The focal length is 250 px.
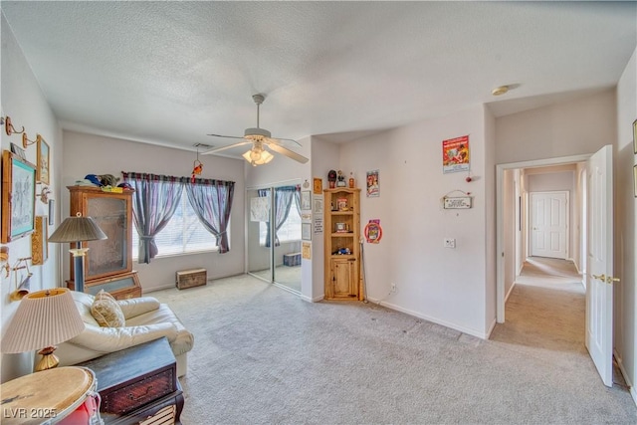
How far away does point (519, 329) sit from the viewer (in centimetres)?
306

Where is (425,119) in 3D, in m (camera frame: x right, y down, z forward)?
(1.40, -1.21, 3.31)

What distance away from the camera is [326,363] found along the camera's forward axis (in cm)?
242

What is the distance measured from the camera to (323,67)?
2.06 metres

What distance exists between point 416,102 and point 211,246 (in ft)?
15.2

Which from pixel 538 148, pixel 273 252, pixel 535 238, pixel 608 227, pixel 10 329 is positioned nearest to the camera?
pixel 10 329

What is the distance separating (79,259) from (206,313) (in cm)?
163

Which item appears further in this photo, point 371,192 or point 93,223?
point 371,192

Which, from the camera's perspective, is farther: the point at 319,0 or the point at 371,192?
the point at 371,192

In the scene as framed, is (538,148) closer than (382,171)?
Yes

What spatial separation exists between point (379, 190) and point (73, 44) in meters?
3.51

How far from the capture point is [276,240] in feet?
16.6

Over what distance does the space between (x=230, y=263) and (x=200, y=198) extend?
1.54m

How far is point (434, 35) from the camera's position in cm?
169

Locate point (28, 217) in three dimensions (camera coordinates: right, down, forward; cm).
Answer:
(-201, 3, 176)

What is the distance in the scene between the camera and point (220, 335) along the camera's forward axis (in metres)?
2.97

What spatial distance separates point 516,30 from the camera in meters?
1.65

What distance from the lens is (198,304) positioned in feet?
13.0

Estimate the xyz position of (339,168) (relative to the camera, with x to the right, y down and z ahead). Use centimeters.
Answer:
(38, -77, 446)

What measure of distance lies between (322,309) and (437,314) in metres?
1.55

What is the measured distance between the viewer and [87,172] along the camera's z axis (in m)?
3.96

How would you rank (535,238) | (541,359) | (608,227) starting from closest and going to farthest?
1. (608,227)
2. (541,359)
3. (535,238)

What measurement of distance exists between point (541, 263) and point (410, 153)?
19.7 feet
